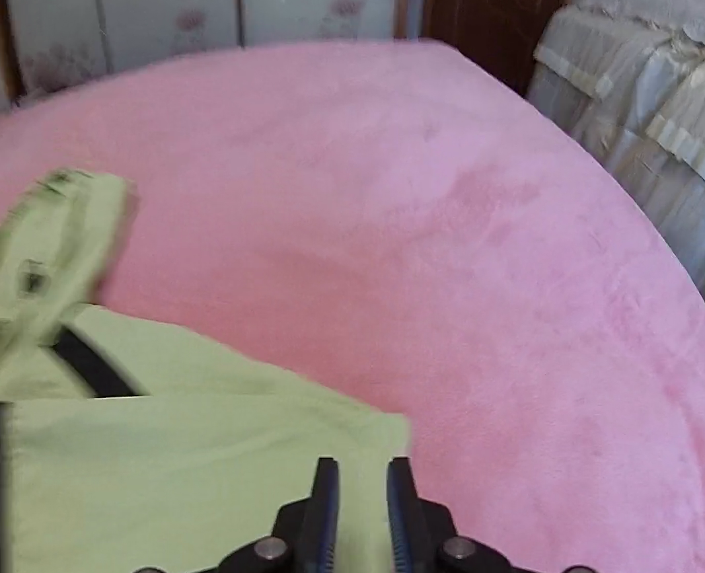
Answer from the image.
Q: how far away is the spot at pixel (293, 470) from the camera in this shot
In m, please. Reply in plain English.
A: In this image, the depth of the spot at pixel (293, 470) is roughly 0.174 m.
Q: In this photo, does the spot at pixel (597, 375) lie less than 0.5 m from the point the shot was taken from?
A: Yes.
Q: The spot at pixel (566, 43) or the spot at pixel (109, 512): which one is farther away from the camera? Reply in plain English.
A: Depth comparison of the spot at pixel (566, 43) and the spot at pixel (109, 512): the farther is the spot at pixel (566, 43).
Q: I need the actual distance from the spot at pixel (362, 67) to the spot at pixel (109, 512), not the on-screen one. In m, please. Reply in plain English.
A: distance from the spot at pixel (362, 67) to the spot at pixel (109, 512) is roughly 0.903 m
Q: What's the depth of the spot at pixel (362, 67) in this frame, in m? Reply in plain English.
A: The spot at pixel (362, 67) lies at roughly 0.812 m from the camera.
Q: How far into the scene is the spot at pixel (287, 135), counting from the camera, in m? Reply in plain English.
A: In this image, the depth of the spot at pixel (287, 135) is roughly 0.496 m.
Q: The spot at pixel (310, 505) — depth, in m? Reply in plain English.
A: The spot at pixel (310, 505) has a depth from the camera of 0.091 m.
Q: What distance is there between the spot at pixel (310, 505) and the spot at pixel (597, 375), in m? Reply in plain English.
A: distance from the spot at pixel (310, 505) to the spot at pixel (597, 375) is roughly 0.219 m
